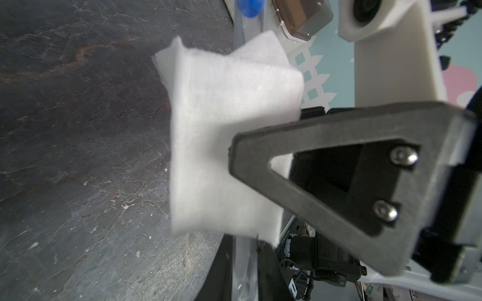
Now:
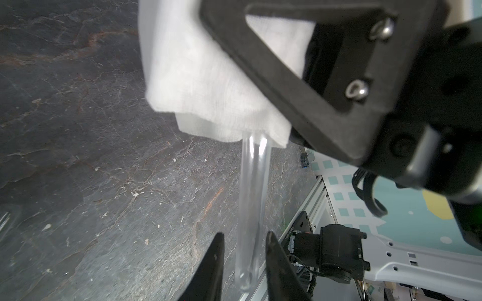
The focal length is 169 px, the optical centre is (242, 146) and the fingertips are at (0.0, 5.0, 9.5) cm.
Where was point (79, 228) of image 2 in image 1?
[67, 244]
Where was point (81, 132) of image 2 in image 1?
[69, 147]
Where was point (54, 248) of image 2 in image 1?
[42, 266]
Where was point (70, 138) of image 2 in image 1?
[57, 154]
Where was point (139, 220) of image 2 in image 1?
[130, 233]
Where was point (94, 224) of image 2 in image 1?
[83, 239]
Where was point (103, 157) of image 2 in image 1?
[92, 171]
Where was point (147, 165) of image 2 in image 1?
[138, 176]
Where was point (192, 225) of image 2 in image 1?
[184, 234]
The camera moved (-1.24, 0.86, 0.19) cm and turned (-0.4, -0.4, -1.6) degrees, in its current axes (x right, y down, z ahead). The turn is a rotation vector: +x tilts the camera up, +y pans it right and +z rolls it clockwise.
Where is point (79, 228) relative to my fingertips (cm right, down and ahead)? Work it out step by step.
Same point in image 1: (67, 244)
Lens distortion: small, but non-square pixels can throw off triangulation
Estimated depth ~ 16.5 cm
Right of the camera ~ -16.1 cm
Down from the camera ~ 7.6 cm
From the fingertips = (right, down, depth) - fingertips = (-16.1, 7.6, 16.5) - (0.0, 5.0, 9.5) = (-16.1, 2.6, 7.0) cm
Is that point where the fingertips would close? no
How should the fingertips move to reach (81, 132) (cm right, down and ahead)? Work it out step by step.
Same point in image 1: (69, 147)
Lens distortion: small
Without the rotation = (69, 147) rotated by (0.4, 0.4, 1.6) degrees = (71, 141)
Parallax in x = 71 - 81 = -10 px
Pixels from centre = 71 - 242 = -171 px
Depth = (focal length * move right - pixels from centre * move ahead) / parallax = (169 * (-1.24) - (-171) * 0.19) / (-10) = (-209.56 - (-32.49)) / (-10) = -177.07 / (-10) = 17.7 cm
Right of the camera ~ -17.0 cm
Down from the camera ~ -1.4 cm
From the fingertips = (right, down, depth) - fingertips = (-17.0, -1.4, 17.7) - (0.0, 5.0, 9.5) = (-17.0, -6.4, 8.2) cm
Is that point where the fingertips would close? no
